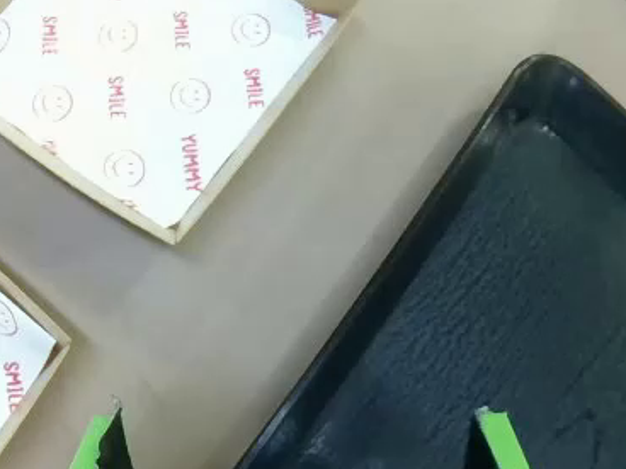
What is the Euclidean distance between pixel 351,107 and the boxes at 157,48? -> It's about 9.2 centimetres.
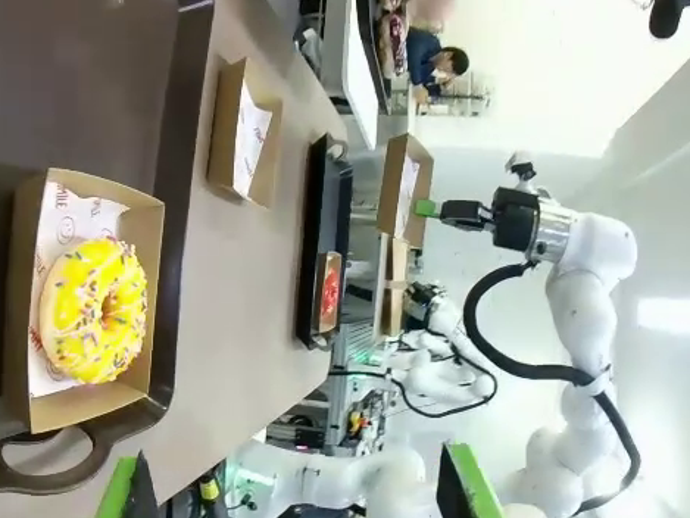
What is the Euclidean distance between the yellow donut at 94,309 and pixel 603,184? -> It's about 426.1 centimetres.
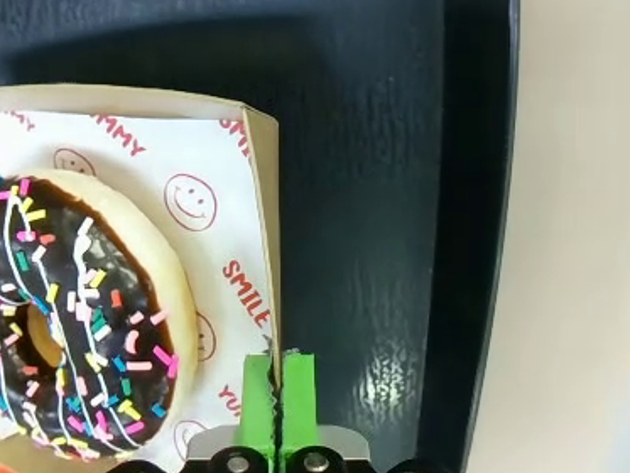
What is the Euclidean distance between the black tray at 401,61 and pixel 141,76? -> It's about 9.0 centimetres.
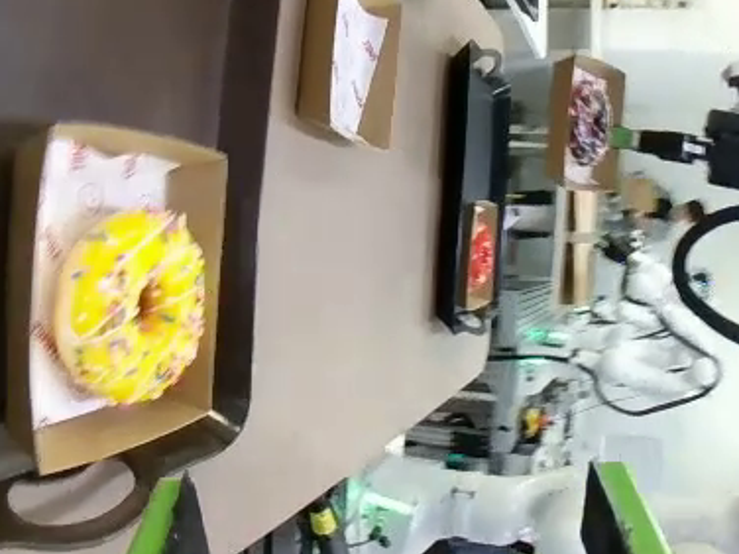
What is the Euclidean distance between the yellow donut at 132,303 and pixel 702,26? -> It's about 434.8 centimetres.
